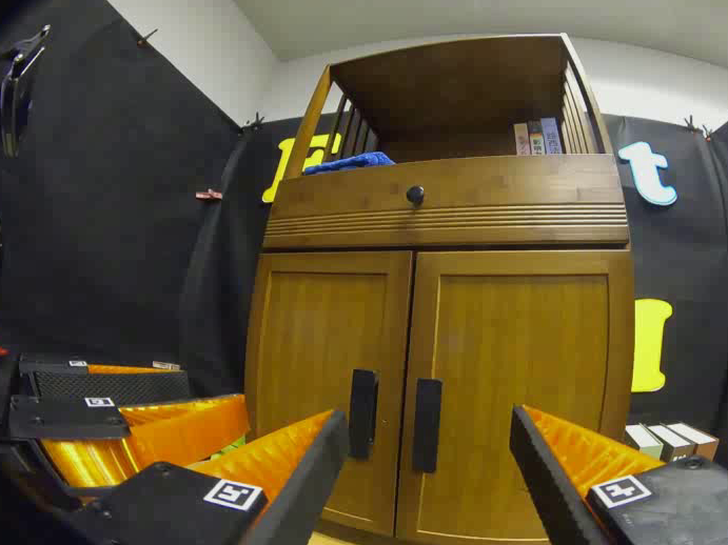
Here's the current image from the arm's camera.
the surface at <325, 196> depth (meters) = 0.535
distance between the surface at <325, 196> and the surface at <205, 51> (meters) = 1.712
the surface at <173, 325> z distance from camera (meters) = 0.991
est. distance the surface at <227, 214> to the surface at <626, 375> (meters) = 1.260
camera range to the surface at <626, 375> (meters) = 0.279
sensor-to-surface at <205, 51> distance (meters) = 1.340
depth at the surface at <227, 214> (meters) = 1.173
